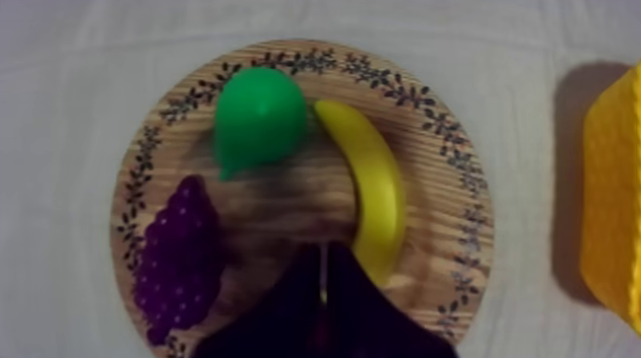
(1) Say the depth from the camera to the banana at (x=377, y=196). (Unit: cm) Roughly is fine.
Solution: I'd say 26 cm.
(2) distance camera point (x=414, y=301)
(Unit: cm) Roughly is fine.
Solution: Depth: 28 cm.
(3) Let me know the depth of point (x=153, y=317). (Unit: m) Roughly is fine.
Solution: Roughly 0.25 m.
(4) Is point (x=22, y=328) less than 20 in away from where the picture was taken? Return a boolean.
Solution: True
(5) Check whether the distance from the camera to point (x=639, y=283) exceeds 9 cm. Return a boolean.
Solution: True
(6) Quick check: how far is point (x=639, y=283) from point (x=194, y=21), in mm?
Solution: About 389 mm, straight-line.
